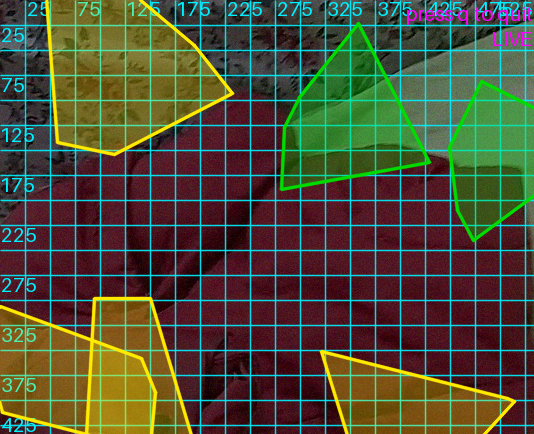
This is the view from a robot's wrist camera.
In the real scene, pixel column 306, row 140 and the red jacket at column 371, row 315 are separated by 19.6 centimetres, point to point.
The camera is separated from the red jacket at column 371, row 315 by 16.1 centimetres.
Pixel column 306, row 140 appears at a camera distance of 33.6 centimetres.
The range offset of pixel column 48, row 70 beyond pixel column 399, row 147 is 7.6 centimetres.
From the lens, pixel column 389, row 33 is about 31.1 centimetres away.
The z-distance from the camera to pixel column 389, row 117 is 30.9 centimetres.
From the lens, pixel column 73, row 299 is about 30.2 centimetres away.
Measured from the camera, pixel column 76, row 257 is 30.5 centimetres away.
